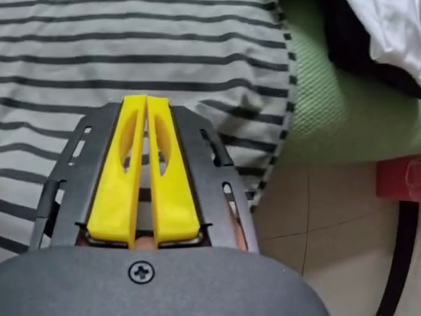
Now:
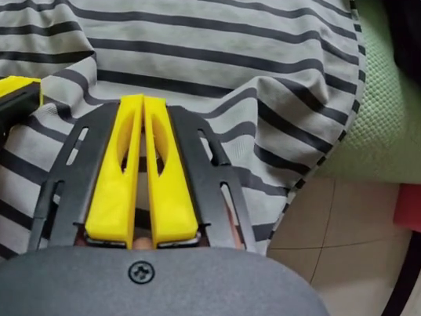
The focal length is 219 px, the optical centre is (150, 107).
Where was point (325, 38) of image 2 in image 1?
[252, 55]
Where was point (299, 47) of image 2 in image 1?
[228, 67]
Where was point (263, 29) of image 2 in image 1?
[196, 56]
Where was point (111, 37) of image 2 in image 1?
[71, 78]
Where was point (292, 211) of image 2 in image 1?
[266, 206]
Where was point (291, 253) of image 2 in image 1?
[278, 242]
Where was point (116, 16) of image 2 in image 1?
[73, 60]
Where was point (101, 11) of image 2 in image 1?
[59, 56]
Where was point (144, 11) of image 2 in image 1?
[95, 54]
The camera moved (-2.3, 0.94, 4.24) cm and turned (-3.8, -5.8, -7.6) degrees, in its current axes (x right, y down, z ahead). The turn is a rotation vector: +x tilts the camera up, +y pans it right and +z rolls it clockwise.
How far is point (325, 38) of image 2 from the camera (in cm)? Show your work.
Match in image 1: (252, 55)
Lens distortion: too large to triangulate
Estimated depth ~ 15.9 cm
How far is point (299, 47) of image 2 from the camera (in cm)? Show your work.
Match in image 1: (228, 67)
Lens distortion: too large to triangulate
Estimated depth ~ 15.9 cm
